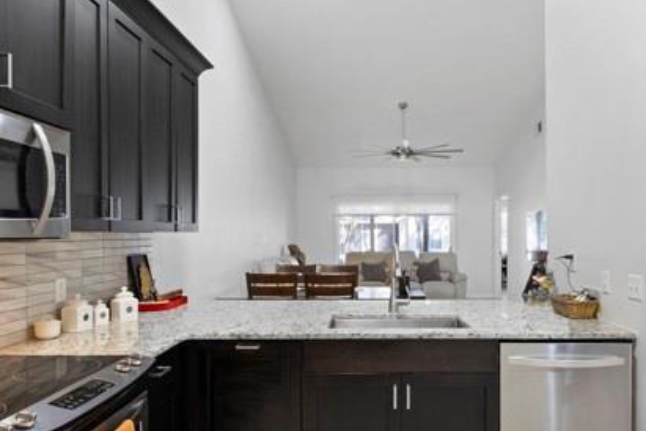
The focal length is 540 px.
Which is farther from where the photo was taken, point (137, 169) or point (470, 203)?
point (470, 203)

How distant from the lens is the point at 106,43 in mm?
2426

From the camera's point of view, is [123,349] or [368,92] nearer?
[123,349]

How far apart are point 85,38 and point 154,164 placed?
0.74 meters

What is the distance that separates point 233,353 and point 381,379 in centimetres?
69

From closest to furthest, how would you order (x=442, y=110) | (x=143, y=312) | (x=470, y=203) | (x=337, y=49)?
(x=143, y=312)
(x=337, y=49)
(x=442, y=110)
(x=470, y=203)

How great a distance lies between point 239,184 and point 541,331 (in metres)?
4.33

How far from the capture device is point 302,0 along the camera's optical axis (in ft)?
20.2

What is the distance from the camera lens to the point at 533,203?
832 cm

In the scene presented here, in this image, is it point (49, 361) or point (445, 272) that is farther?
point (445, 272)

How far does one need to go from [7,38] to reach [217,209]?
3573mm

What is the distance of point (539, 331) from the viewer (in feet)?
7.89

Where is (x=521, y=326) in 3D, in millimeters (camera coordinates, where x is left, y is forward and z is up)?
(-971, 2531, -543)

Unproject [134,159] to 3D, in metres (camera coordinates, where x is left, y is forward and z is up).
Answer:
(0.88, 2.63, 0.26)

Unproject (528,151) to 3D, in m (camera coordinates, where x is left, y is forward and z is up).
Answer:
(-3.36, 8.49, 1.03)

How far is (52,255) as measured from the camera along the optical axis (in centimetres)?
260

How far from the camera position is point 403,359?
243 centimetres

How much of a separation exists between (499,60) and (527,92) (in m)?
0.98

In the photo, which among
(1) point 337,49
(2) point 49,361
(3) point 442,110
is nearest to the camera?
(2) point 49,361

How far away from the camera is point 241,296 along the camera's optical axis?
19.2ft

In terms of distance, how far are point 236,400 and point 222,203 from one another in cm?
310

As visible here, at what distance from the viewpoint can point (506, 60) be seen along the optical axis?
690 centimetres

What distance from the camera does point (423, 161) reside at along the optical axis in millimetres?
10333
